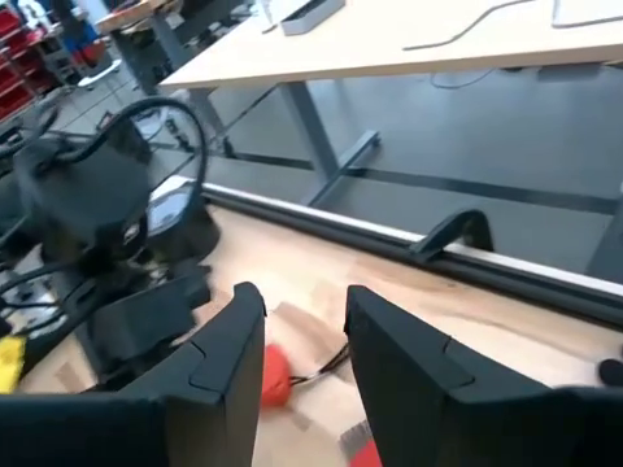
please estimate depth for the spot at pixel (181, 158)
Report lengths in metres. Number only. 2.95
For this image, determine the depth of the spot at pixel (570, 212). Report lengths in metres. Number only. 1.47
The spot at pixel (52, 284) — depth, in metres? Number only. 0.28
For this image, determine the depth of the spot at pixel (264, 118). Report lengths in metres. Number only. 2.94
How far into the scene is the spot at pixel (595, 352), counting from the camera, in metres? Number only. 0.33
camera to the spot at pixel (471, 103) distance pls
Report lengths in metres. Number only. 2.17
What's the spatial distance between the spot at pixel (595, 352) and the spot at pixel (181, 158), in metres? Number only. 2.92
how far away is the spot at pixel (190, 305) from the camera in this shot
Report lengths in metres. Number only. 0.25
